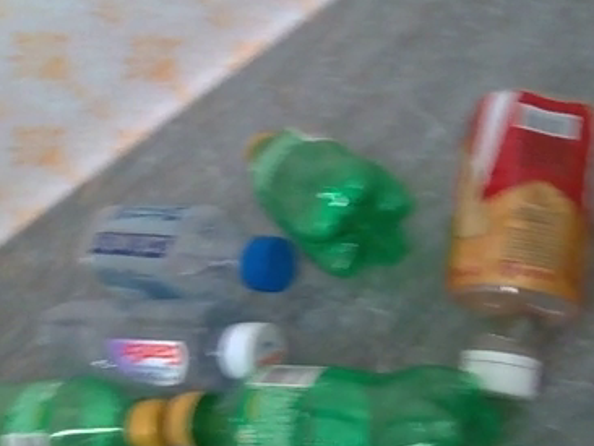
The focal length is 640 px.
(1) Mirror the photo across its vertical centre line. From the orange bottle near (523, 214), which way is the large green bottle near (361, 441) now, right or left?
(A) left
(B) right
Solution: B
(2) For a person standing opposite the camera and facing it, which side of the large green bottle near (361, 441) is the orange bottle near (523, 214) on from their point of view, right or left?
(A) right
(B) left
Solution: B
(3) A hand reaching in from which edge of the photo is more likely to knock the slimmer green bottle near (36, 425), left or right?
(A) left
(B) right
Solution: A
(4) Cutting away the image from the top down, is the large green bottle near (361, 441) gone before the orange bottle near (523, 214)?
(A) yes
(B) no
Solution: B
(5) Taking max over x of the image's centre point and the slimmer green bottle near (36, 425), which would be picked, the centre or the object?
(A) the object
(B) the centre
Solution: B
